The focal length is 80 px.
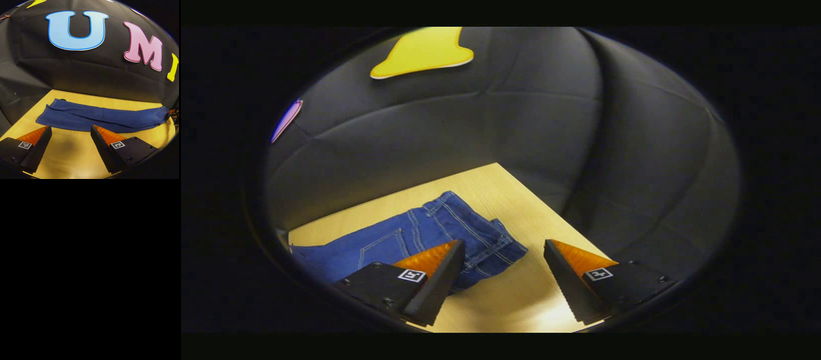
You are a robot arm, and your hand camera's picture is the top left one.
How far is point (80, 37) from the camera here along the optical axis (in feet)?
1.012

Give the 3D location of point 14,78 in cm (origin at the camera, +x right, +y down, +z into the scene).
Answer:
(-52.2, -9.9, 37.2)

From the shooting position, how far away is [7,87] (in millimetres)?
346

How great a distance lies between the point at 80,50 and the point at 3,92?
2.134 ft

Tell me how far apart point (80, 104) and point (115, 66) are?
12.29 inches

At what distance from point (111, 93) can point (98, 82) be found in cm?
14.1

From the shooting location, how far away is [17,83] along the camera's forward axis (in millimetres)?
398

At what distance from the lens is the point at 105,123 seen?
0.346 m

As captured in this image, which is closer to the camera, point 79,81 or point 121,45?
point 121,45

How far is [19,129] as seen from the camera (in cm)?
19.6

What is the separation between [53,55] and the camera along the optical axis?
364mm

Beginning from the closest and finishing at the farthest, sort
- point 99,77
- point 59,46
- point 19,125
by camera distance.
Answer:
point 19,125 < point 59,46 < point 99,77

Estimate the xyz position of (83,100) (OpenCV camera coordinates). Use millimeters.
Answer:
(-39, 77, 503)

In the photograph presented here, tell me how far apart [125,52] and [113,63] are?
10.3cm

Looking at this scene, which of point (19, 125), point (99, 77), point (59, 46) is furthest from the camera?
point (99, 77)

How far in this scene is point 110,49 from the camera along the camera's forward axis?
1.144 feet

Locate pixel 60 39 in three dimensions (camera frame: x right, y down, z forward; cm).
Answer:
(-12.9, -29.2, 30.6)

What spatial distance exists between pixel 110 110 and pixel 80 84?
10.09 inches

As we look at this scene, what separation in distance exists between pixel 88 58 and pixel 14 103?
0.640 meters

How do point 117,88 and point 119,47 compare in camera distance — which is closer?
point 119,47

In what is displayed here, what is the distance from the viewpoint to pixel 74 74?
446 mm

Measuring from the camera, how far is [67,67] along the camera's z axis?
416 mm
